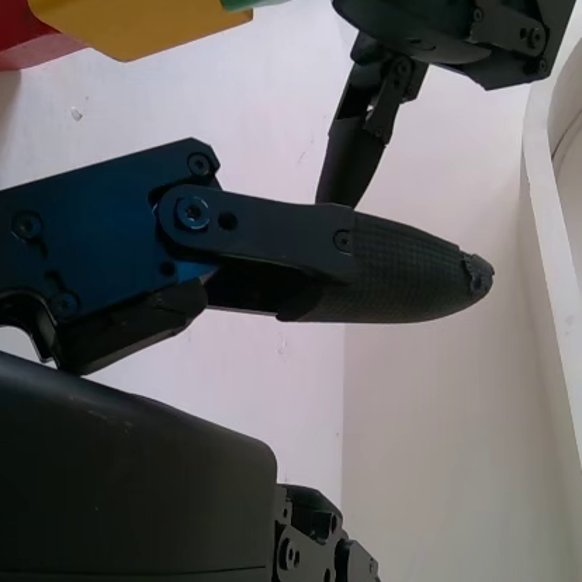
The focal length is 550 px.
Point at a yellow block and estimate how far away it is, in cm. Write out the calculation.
Position in the image: (130, 14)
Opposite edges: (38, 16), (250, 16)
Size in the image = 250 - 38 = 212 px
Physical size ≈ 5.9 cm
Depth = focal length · physical size / size in the image = 550 · 5.9 / 212 = 15.3 cm
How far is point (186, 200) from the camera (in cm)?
8.6
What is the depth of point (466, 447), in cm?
70.6
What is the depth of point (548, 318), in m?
0.620
